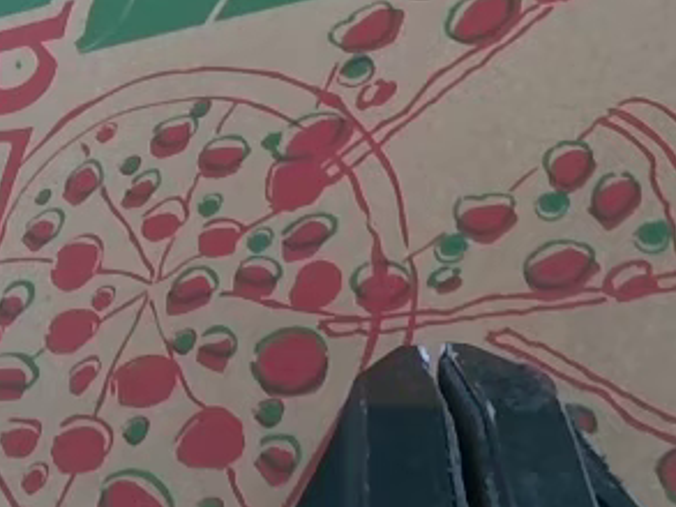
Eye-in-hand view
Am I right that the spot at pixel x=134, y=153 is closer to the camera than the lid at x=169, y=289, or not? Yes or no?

No.

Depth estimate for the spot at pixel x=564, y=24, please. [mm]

140 millimetres.

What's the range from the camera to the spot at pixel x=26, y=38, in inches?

I'd estimate 7.5 inches.

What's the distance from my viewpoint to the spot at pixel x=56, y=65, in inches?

Roughly 7.1 inches from the viewpoint.

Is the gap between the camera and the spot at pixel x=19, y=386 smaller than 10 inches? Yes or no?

Yes.

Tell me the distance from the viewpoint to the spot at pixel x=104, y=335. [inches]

The spot at pixel x=104, y=335 sits about 5.4 inches away.

